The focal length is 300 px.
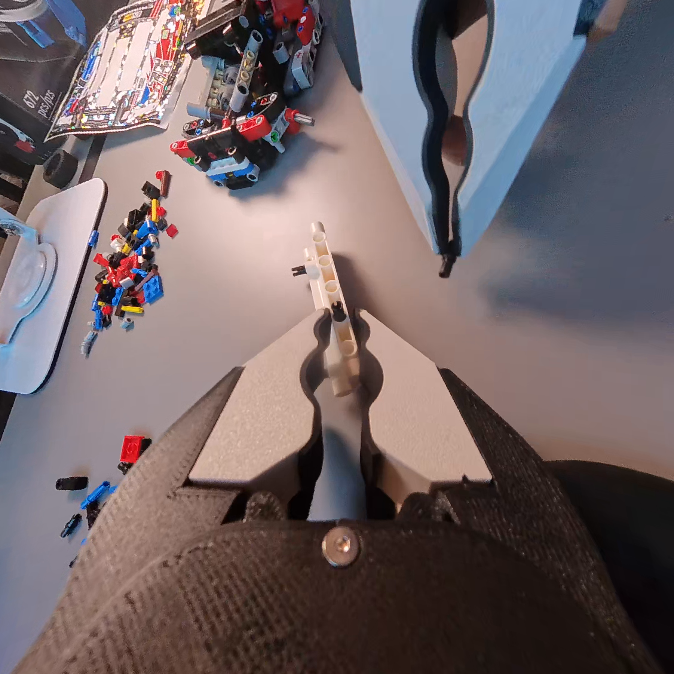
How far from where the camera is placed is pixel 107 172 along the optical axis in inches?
12.87

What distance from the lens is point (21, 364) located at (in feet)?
0.970

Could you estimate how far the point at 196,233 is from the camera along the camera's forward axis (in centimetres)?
23.5

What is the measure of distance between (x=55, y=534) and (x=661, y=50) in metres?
0.437

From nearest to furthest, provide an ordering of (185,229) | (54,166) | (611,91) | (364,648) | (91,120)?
(364,648)
(611,91)
(185,229)
(91,120)
(54,166)

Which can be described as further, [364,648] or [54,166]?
[54,166]

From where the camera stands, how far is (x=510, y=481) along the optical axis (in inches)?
2.48

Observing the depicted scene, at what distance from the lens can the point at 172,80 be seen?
0.302 meters

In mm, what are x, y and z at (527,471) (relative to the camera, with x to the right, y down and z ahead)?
(42, 29, 65)

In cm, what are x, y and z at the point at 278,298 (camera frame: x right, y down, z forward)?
(-3.6, -2.4, 18.4)

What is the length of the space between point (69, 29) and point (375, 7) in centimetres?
53.5

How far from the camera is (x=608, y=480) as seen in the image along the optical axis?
0.091 metres

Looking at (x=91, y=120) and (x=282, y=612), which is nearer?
(x=282, y=612)

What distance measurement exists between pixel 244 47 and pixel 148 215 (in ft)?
0.487

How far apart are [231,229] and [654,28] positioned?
0.779 ft

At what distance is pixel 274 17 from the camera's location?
209mm

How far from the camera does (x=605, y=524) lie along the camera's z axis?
8.5cm

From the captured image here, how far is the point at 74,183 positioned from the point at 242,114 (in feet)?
0.947

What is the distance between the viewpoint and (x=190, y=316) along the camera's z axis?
21.4 centimetres

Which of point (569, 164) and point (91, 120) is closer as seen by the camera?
point (569, 164)

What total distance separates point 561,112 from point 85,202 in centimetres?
41.1

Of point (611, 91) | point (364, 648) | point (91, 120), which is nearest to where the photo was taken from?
point (364, 648)

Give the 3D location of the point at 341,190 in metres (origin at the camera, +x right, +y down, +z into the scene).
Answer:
(0.003, -0.089, 0.183)
